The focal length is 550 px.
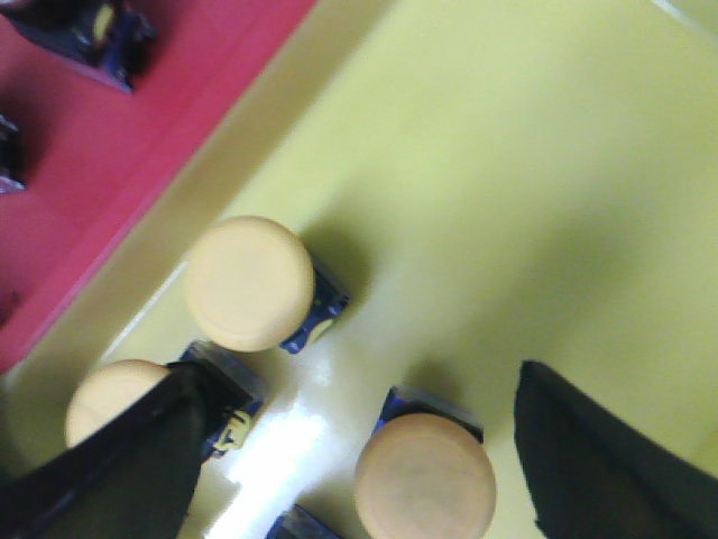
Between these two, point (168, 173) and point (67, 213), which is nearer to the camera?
point (168, 173)

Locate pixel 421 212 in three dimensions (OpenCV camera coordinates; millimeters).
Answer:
(27, -18, 229)

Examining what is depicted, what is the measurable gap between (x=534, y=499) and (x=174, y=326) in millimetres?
172

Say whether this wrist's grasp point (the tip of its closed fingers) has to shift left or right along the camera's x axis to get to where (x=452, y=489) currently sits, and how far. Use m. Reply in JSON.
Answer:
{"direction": "right", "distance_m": 0.021}

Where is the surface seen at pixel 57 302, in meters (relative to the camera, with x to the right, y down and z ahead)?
(-0.113, 0.018, 0.212)

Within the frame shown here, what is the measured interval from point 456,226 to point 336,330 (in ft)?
0.214

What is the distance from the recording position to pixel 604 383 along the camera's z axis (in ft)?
0.696

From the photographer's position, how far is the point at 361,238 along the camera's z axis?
0.757ft

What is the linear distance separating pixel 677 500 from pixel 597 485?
0.016 meters

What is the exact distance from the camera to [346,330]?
0.227m

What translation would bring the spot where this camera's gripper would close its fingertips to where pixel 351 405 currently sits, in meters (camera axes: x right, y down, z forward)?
(-0.004, 0.028, 0.107)

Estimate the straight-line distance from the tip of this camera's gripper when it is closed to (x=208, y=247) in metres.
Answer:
0.071

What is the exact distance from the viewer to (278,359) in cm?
22.9

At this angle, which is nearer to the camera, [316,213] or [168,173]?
[168,173]

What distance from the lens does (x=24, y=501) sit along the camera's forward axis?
6.9 cm

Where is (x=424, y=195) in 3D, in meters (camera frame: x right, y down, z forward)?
(0.029, -0.025, 0.229)

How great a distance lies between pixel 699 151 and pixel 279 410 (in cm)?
19.5

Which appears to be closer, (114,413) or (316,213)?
(114,413)

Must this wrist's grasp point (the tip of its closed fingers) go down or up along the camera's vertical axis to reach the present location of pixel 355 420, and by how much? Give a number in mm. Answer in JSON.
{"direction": "down", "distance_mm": 34}

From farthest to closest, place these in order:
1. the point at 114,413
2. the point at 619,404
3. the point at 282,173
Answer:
the point at 282,173 > the point at 619,404 > the point at 114,413

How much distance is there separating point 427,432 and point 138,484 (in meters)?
0.077

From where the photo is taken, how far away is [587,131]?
223mm

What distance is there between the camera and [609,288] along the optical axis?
0.707 feet

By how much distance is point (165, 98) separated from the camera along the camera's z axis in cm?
24.6

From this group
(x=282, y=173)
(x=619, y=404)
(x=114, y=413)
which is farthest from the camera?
(x=282, y=173)

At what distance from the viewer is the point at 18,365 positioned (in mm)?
213

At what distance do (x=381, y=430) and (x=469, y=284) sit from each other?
9.2 cm
